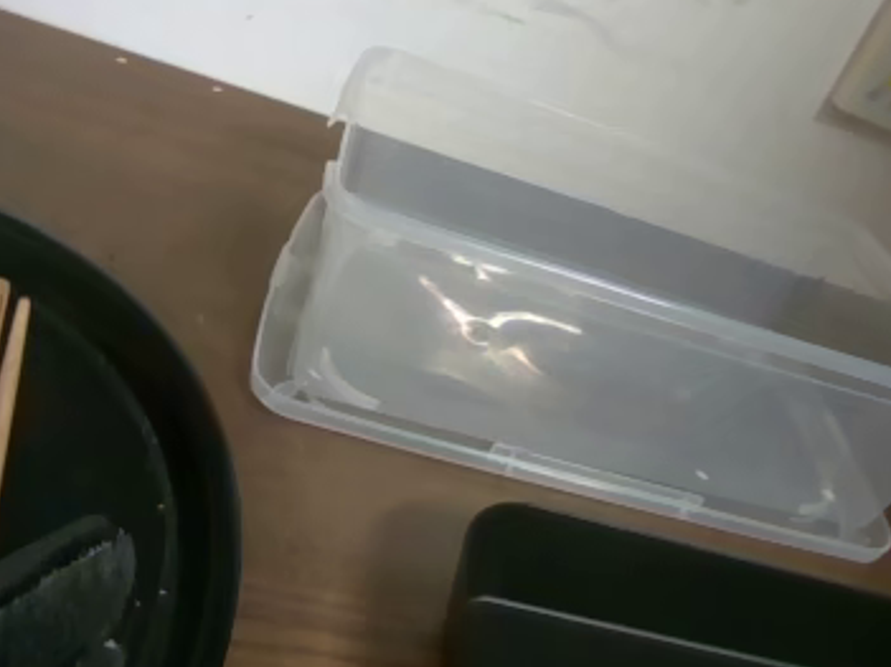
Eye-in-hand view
(1) What distance lies between the black tray at pixel column 118, row 455 and the tips of the gripper, in cm?
Solution: 24.0 cm
